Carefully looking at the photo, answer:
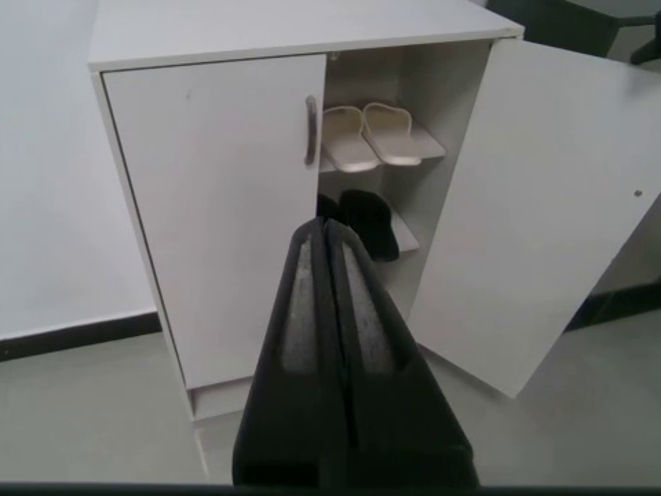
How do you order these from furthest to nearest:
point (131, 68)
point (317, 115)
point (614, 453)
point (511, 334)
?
point (614, 453)
point (511, 334)
point (317, 115)
point (131, 68)

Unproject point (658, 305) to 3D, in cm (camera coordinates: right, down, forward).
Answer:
(92.6, 16.3, 136.9)

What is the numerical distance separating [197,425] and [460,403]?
1.952 ft

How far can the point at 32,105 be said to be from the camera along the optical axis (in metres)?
0.670

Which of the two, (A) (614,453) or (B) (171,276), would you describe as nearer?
(B) (171,276)

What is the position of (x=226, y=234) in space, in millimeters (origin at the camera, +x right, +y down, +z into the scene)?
(-146, -18, 616)

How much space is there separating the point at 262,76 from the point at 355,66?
0.389m

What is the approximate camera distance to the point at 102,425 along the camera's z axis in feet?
3.011

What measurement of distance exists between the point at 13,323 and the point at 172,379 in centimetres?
37.6

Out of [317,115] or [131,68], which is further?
[317,115]

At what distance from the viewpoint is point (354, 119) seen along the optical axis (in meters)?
0.747

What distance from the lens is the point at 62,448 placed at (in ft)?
2.870

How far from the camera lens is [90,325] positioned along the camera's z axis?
100.7cm

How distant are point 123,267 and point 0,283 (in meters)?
0.241

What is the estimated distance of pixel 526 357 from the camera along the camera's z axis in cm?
81.4

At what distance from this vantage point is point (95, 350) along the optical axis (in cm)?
103.2

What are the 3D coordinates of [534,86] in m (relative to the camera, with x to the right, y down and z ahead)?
(0.252, -0.202, 0.590)

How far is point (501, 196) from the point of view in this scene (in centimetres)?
69.0

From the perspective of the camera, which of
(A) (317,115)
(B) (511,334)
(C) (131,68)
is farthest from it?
(B) (511,334)

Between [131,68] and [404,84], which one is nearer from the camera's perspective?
[131,68]

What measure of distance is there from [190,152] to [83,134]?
1.122ft

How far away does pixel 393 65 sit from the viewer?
85.4cm

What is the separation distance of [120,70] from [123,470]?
78.8cm
